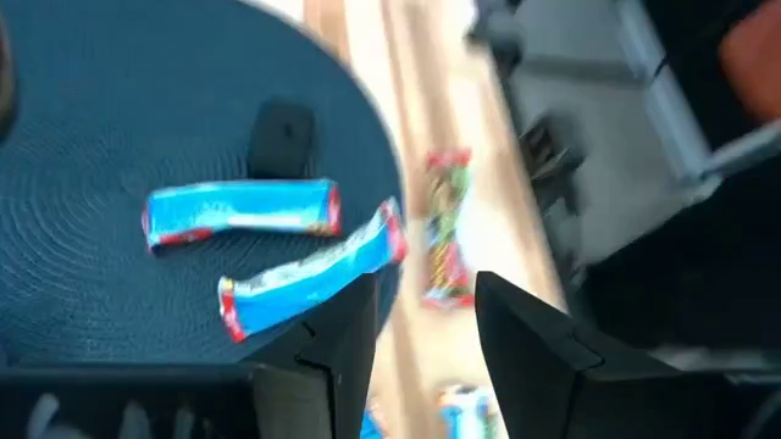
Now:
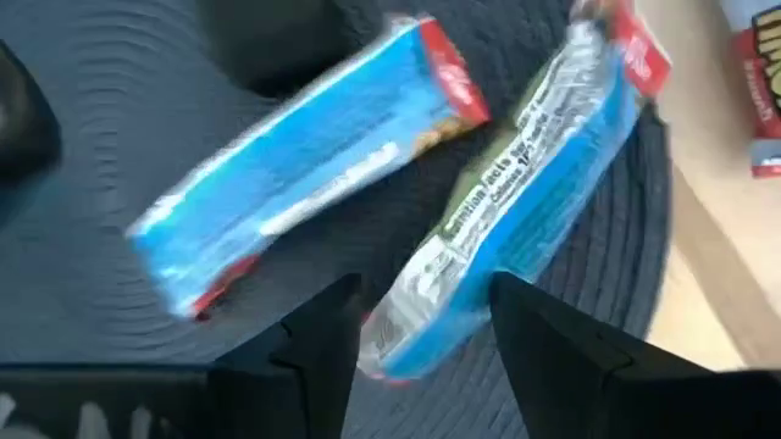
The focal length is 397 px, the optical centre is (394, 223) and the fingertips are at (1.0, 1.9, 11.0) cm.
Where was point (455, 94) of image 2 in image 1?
[331, 218]
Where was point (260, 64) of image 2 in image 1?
[265, 166]
